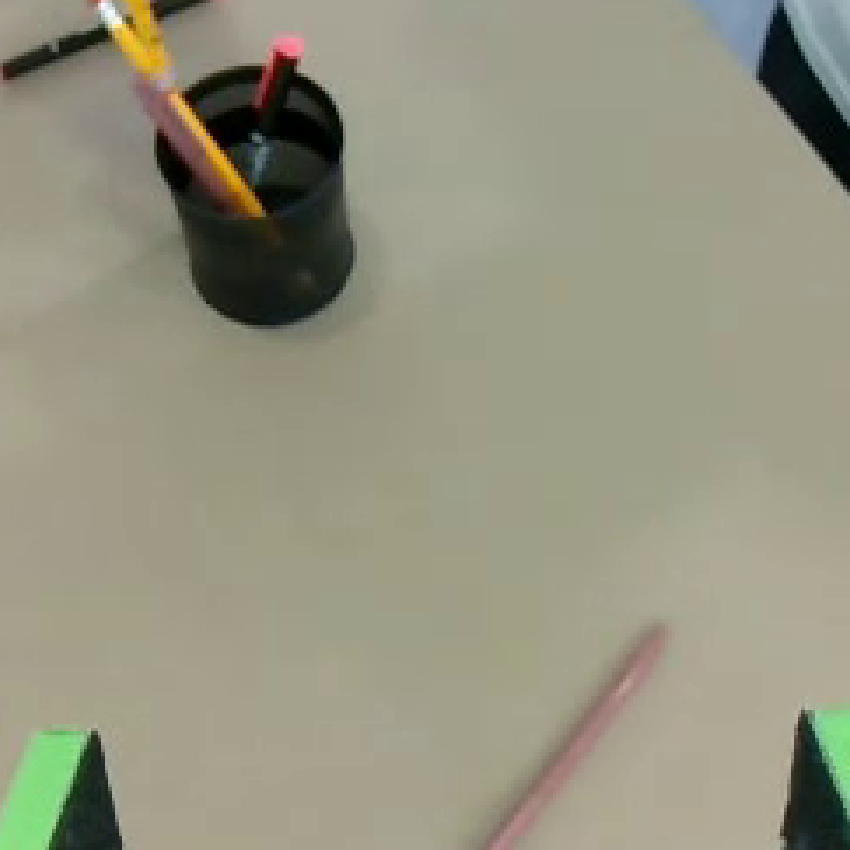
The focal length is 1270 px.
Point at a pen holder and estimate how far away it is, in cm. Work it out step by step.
Location: (278, 271)
Endpoints: (242, 67), (265, 321)
Span in the image = √((265 - 242)² + (321 - 67)²) = 255 px
Real span ≈ 12.0 cm
Depth = focal length · real span / span in the image = 1270 · 12.0 / 255 = 59.8 cm
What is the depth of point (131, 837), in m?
0.508
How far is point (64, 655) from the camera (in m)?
0.541
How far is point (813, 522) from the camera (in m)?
0.570
